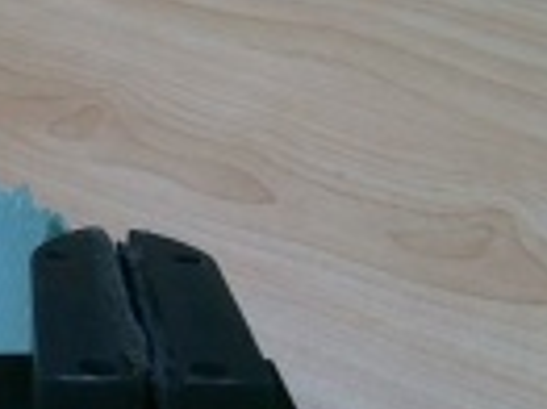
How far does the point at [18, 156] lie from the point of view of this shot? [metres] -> Roughly 0.238 m from the viewpoint.
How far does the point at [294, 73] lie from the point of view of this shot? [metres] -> Roughly 0.257 m from the viewpoint.
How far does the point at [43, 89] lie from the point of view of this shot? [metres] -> Roughly 0.255 m from the viewpoint.
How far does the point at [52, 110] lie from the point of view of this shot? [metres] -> Roughly 0.249 m from the viewpoint.
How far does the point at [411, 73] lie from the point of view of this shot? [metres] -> Roughly 0.257 m from the viewpoint.
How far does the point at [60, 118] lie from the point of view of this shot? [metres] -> Roughly 0.247 m from the viewpoint.
